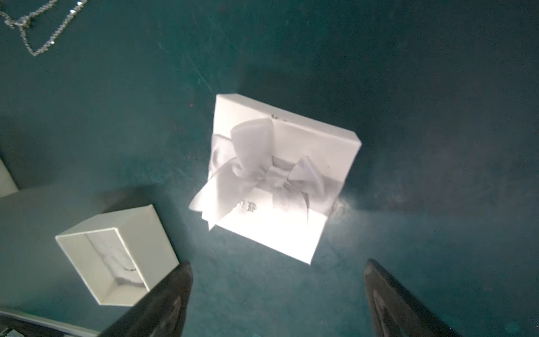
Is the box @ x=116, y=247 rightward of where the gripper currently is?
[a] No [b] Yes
a
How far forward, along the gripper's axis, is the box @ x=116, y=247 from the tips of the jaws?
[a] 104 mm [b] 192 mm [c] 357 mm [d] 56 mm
d
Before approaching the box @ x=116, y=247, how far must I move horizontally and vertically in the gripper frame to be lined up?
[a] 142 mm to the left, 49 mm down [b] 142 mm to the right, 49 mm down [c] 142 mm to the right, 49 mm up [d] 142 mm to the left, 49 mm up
a
